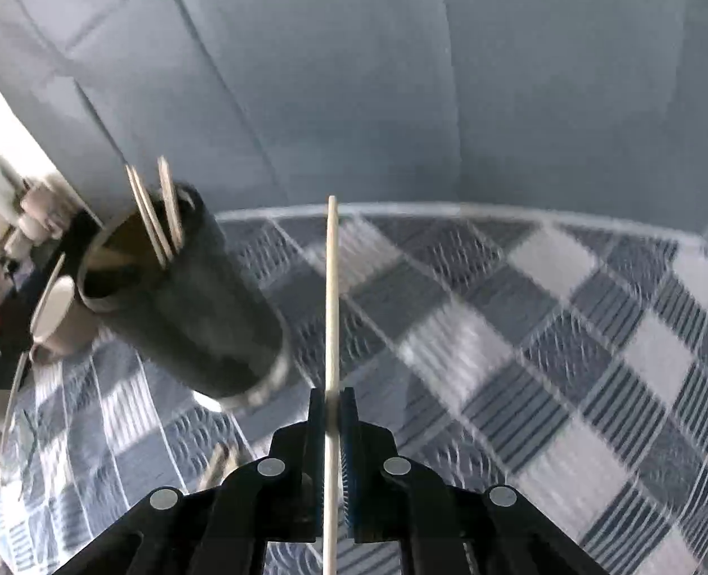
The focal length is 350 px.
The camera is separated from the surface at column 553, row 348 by 258 millimeters.
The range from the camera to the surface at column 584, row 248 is 305 millimeters.
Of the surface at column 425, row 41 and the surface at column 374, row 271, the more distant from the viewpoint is the surface at column 374, row 271.
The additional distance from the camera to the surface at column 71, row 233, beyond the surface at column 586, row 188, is 162 millimeters.
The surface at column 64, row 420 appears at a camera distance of 297 millimeters.
